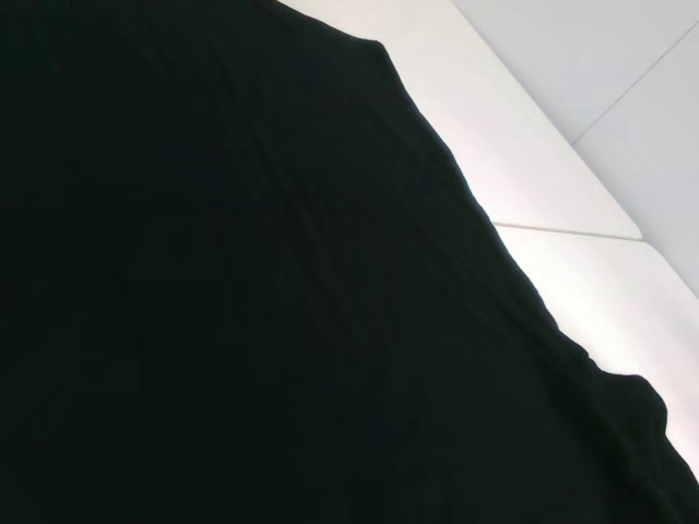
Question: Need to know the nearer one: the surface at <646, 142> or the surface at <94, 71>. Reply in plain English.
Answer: Pretty sure it's the surface at <94, 71>.

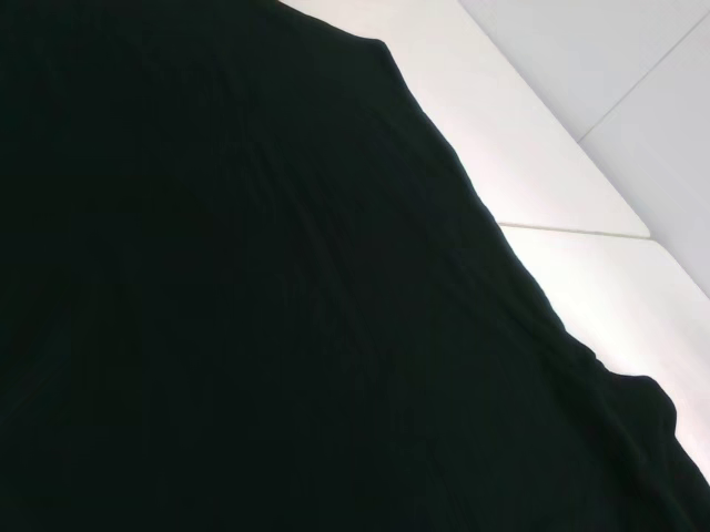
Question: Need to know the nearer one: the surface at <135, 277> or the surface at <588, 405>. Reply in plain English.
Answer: Pretty sure it's the surface at <135, 277>.

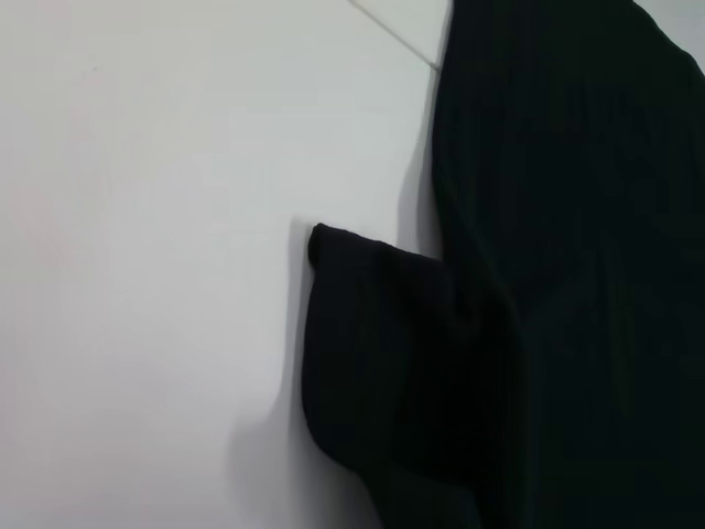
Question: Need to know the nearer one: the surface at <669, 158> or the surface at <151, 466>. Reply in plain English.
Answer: Pretty sure it's the surface at <151, 466>.

